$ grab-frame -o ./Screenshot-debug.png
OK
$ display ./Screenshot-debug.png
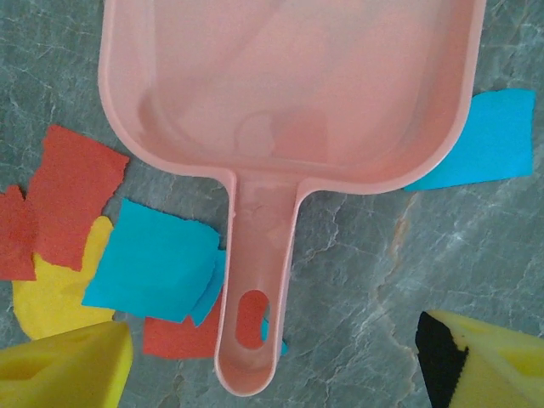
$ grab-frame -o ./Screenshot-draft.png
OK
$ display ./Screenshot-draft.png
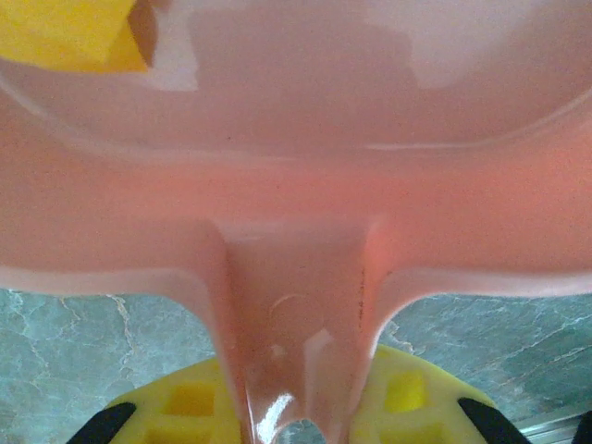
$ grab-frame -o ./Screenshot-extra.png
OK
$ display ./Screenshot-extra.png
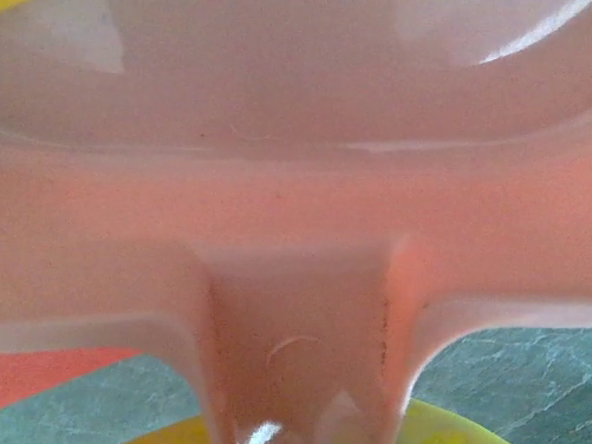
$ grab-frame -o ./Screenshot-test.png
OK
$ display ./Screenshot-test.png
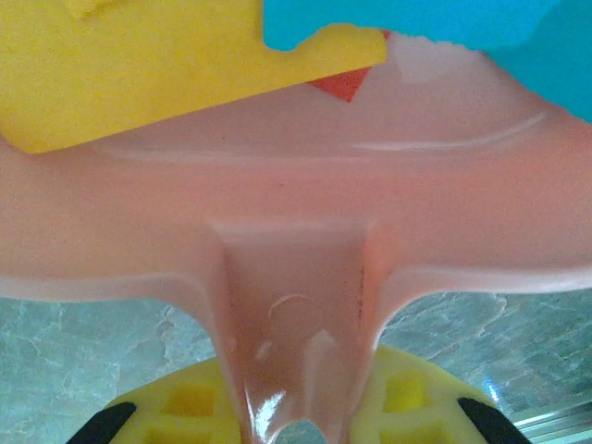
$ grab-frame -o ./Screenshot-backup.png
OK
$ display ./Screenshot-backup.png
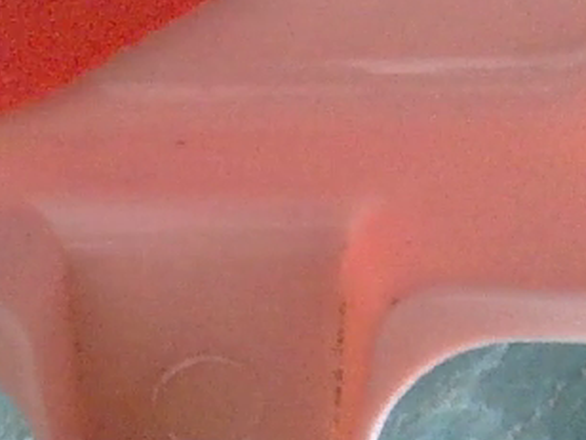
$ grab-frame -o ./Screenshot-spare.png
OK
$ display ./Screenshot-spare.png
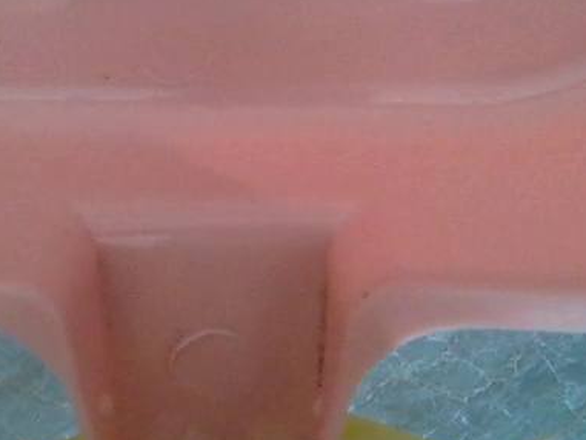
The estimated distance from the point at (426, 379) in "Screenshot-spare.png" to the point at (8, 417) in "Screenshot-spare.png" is 14.7 centimetres.
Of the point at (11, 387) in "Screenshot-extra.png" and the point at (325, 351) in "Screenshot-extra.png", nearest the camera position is the point at (325, 351) in "Screenshot-extra.png".
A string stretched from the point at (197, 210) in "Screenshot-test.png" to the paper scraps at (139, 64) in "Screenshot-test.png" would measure 2.5 centimetres.
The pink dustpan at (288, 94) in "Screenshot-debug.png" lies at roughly 14.9 centimetres from the camera.
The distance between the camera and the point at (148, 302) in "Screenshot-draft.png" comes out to 12.5 centimetres.
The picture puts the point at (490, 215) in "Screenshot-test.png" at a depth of 6.0 centimetres.
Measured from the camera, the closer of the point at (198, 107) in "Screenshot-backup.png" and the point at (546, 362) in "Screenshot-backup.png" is the point at (198, 107) in "Screenshot-backup.png".
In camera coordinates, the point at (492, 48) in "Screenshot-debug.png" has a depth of 13.9 centimetres.
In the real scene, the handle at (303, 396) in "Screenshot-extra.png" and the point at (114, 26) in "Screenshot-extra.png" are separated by 5.8 centimetres, point to point.
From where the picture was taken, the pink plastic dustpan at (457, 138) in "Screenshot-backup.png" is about 6.8 centimetres away.
